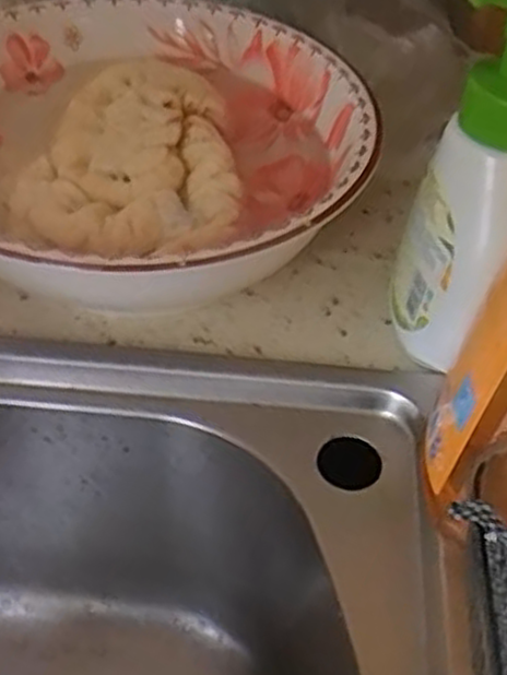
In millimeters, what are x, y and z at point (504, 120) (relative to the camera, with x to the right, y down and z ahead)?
(109, -94, 357)

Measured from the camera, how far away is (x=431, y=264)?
400mm

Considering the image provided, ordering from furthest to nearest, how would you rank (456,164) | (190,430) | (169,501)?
(169,501) > (190,430) > (456,164)

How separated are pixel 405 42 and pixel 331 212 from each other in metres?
0.21

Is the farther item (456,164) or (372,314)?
(372,314)

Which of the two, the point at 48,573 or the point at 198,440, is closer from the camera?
the point at 198,440

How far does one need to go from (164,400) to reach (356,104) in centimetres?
19.2

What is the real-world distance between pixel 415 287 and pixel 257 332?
3.57 inches

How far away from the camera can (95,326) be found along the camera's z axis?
45.5 centimetres

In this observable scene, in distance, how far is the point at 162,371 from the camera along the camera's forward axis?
0.42 m

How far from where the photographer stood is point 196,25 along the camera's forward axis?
530 millimetres

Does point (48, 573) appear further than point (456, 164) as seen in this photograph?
Yes

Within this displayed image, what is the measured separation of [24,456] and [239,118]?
9.49 inches

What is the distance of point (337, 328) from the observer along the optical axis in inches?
18.01

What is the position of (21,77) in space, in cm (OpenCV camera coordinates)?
(-14.0, -15.8, 51.8)

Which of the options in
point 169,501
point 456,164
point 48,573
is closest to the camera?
point 456,164

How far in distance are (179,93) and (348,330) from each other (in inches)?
6.49

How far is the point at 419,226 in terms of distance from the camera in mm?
412

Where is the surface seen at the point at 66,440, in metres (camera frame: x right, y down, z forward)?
(-0.096, 0.053, 0.440)

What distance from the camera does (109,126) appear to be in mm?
469

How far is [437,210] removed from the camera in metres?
0.39

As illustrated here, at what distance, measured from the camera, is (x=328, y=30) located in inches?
21.57

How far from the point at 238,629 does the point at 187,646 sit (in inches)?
1.46
